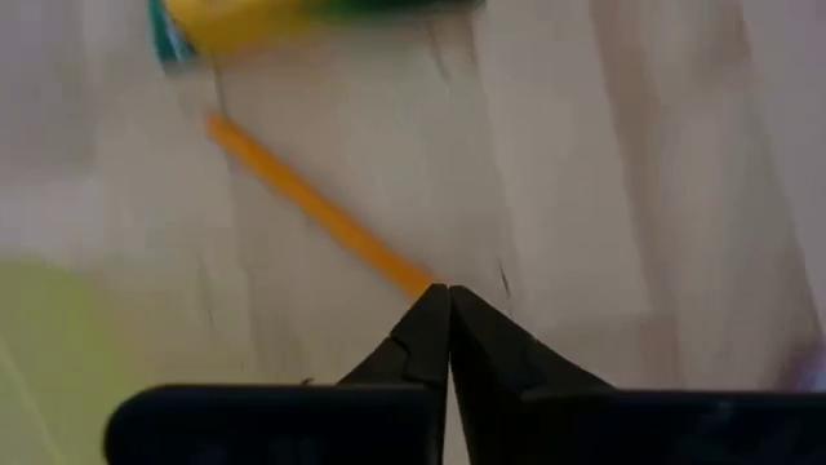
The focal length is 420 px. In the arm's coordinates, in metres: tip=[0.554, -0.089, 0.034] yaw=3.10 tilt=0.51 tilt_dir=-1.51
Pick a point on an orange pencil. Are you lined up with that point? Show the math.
Orange pencil: pixel (316, 206)
Spot straight below the gripper: (452, 308)
Offset right in the image ~ -0.043 m
Offset up in the image ~ 0.033 m
Image right, in the arm's axes = (cos(yaw), sin(yaw)) = (cos(3.10), sin(3.10)) = (-0.999, 0.042)
Image up, in the arm's axes = (-sin(yaw), cos(yaw)) = (-0.042, -0.999)
Move = offset right * image right + offset up * image up = -0.043 * (-0.999, 0.042) + 0.033 * (-0.042, -0.999) = (0.042, -0.035) m
Target = tip + move = (0.554, -0.089) + (0.042, -0.035) = (0.596, -0.124) m
Length of the move = sqrt(0.042**2 + (-0.035)**2) = 0.055 m
Lined up (within 0.02 m)? 0.055 >= 0.02, so no
